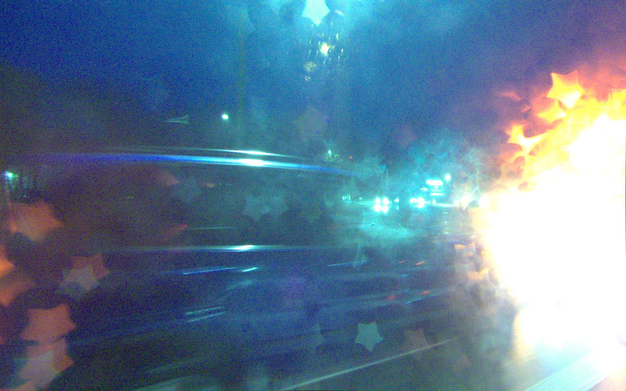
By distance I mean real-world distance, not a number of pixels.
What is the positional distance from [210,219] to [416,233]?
4.93 ft

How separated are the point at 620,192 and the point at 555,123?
114 inches

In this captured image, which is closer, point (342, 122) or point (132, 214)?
point (132, 214)

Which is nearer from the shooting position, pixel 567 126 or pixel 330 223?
pixel 330 223

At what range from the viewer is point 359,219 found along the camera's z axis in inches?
93.5

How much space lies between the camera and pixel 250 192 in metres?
1.91

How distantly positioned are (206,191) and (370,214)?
1.13 m

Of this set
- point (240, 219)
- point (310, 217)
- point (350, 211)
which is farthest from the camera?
point (350, 211)

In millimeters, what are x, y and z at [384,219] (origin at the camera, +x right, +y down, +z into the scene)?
(485, 146, 2241)

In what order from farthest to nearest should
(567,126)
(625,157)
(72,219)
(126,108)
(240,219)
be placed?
(567,126), (625,157), (240,219), (126,108), (72,219)

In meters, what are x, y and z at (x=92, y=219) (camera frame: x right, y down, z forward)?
(-1.07, 0.10, 1.54)

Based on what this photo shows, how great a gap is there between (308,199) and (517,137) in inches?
1343

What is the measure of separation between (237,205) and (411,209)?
1.42 meters

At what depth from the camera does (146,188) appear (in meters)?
1.66

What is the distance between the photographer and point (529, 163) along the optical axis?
29.6 meters

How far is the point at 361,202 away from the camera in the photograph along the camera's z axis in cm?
232

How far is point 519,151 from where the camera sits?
30006mm

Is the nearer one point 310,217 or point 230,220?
point 230,220

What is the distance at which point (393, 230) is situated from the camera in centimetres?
218

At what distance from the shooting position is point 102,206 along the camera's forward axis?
5.14 ft

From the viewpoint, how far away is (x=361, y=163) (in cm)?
228

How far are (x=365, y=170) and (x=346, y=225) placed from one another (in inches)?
23.1

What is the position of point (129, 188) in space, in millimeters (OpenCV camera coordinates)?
(-968, -49, 1670)
